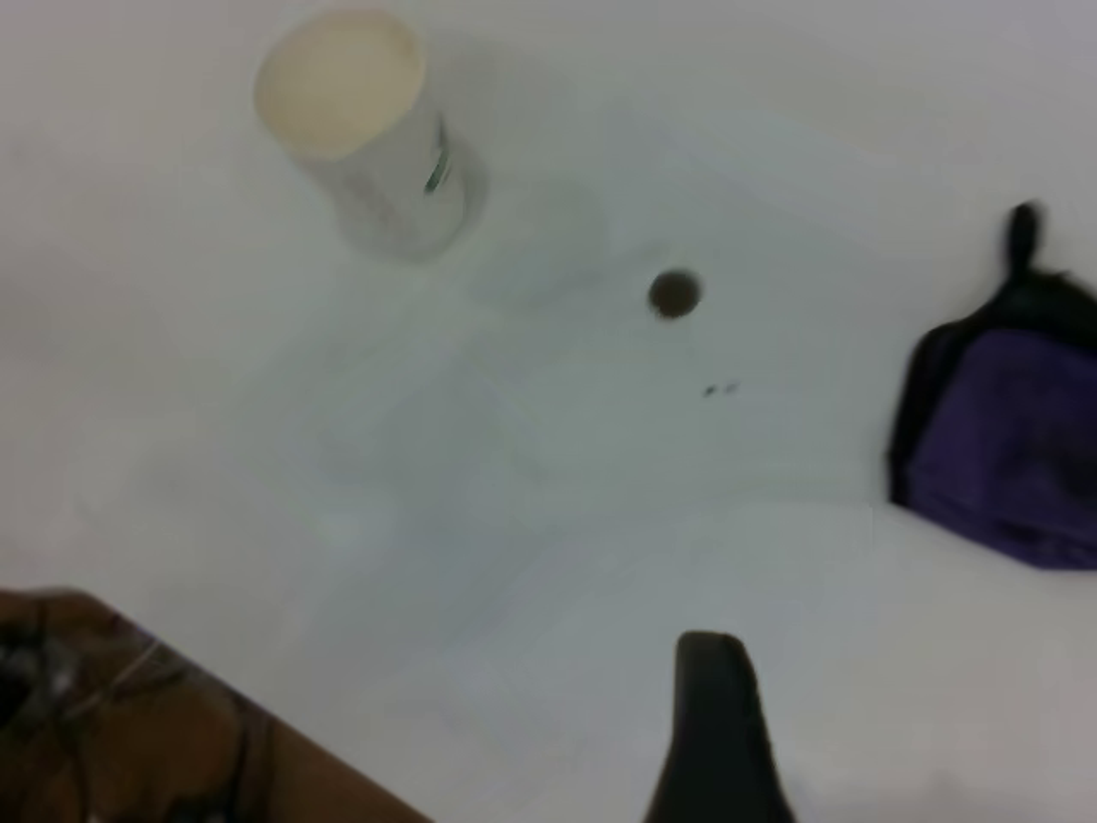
**Could you tell me the width of the stain?
Options: 1.5 cm | 3.1 cm**
3.1 cm

**What's the as-the-crow-flies distance from the stain @ column 672, row 292 to the cup @ column 369, row 129?
Options: 17.6 cm | 9.7 cm | 31.8 cm | 57.7 cm**
17.6 cm

**Is it the stain or the rag that's farther from the camera?
Options: the stain | the rag**
the stain

